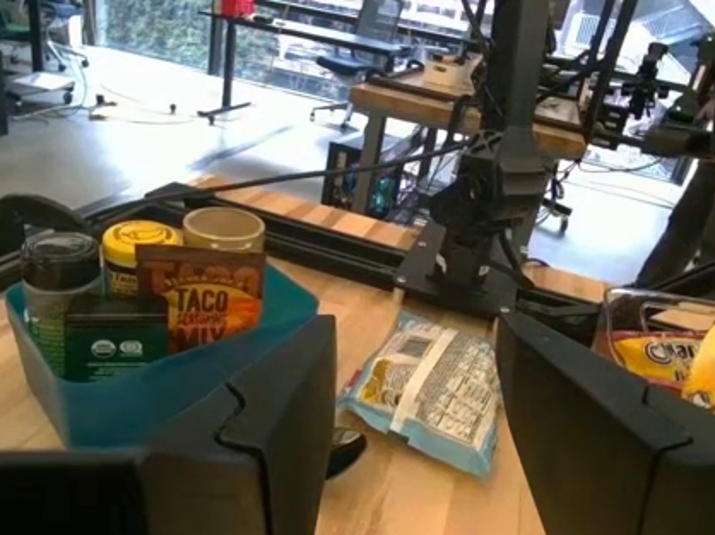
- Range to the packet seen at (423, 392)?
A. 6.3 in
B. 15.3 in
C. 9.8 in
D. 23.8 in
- B
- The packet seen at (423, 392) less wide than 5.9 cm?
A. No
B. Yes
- A
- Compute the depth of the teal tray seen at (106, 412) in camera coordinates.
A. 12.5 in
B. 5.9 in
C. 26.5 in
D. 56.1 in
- A
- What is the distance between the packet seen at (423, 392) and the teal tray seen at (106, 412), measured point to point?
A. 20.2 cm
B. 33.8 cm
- A
